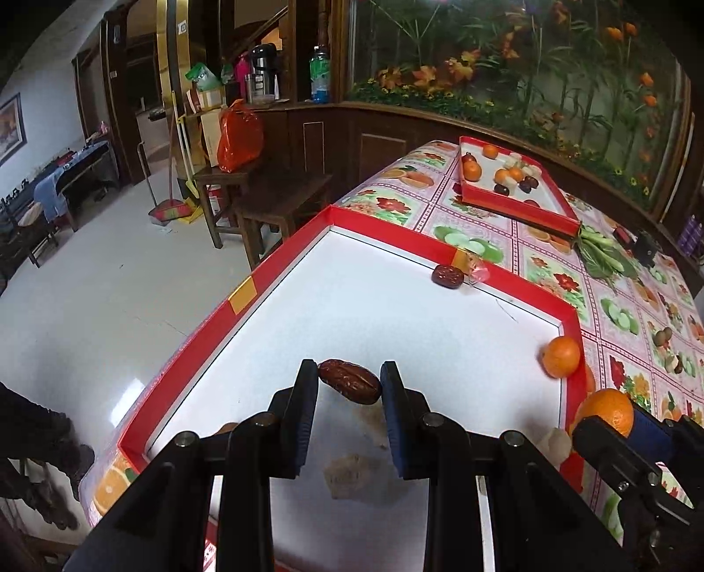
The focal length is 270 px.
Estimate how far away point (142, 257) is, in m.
1.420
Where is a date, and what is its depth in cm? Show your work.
Pixel: (350, 387)
Endpoints: (342, 395), (357, 364)
Span in the image = √((357 − 342)² + (395 − 364)²) = 34 px
Real span ≈ 1.5 cm
Distance = focal length × real span ÷ span in the image = 270 × 1.5 ÷ 34 = 11.9 cm
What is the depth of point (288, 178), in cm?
113.5
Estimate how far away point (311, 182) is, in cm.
109.4
